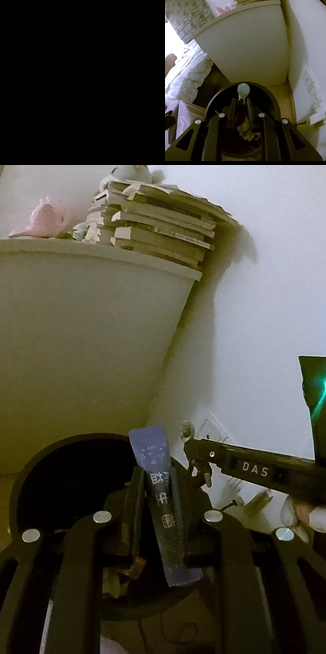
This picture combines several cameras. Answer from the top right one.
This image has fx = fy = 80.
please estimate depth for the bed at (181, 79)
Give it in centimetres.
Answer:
Around 58.9 centimetres
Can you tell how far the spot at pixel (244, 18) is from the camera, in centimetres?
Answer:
Around 31.5 centimetres
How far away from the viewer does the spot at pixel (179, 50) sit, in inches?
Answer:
Around 68.5 inches
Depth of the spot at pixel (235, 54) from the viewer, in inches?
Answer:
Around 20.8 inches
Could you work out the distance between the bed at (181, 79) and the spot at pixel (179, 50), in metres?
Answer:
Around 2.199 metres
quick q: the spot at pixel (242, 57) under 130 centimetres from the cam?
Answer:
Yes
